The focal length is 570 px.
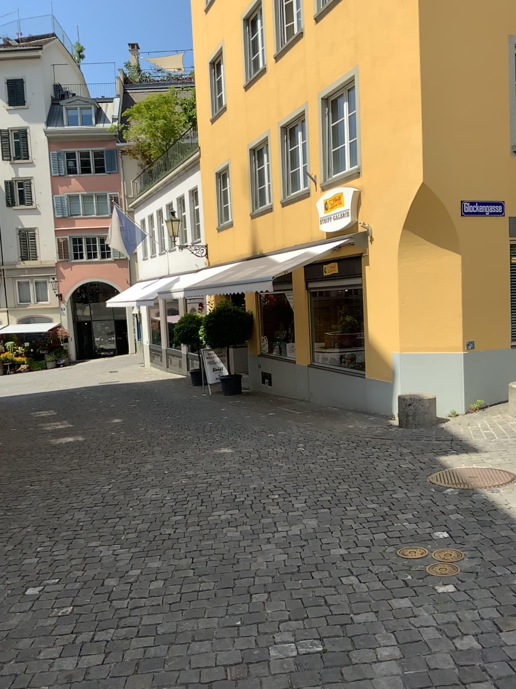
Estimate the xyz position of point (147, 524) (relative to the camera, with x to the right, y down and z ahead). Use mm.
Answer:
(-864, 1414, 4449)

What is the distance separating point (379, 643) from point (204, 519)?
7.00 feet

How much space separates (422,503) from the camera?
4.39 metres

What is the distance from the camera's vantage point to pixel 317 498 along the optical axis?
4.70m

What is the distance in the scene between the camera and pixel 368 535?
3824 millimetres

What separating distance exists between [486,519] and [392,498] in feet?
2.53

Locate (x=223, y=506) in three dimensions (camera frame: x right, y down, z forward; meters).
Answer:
(-0.30, 1.35, 4.72)

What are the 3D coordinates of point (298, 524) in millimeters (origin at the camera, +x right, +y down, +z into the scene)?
(284, 1316, 4141)

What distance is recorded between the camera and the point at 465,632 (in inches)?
101

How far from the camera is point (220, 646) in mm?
2648

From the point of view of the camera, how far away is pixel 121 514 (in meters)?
4.76

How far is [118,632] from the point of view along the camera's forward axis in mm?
2859

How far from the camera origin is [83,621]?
300cm

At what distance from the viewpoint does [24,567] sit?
3.78 m
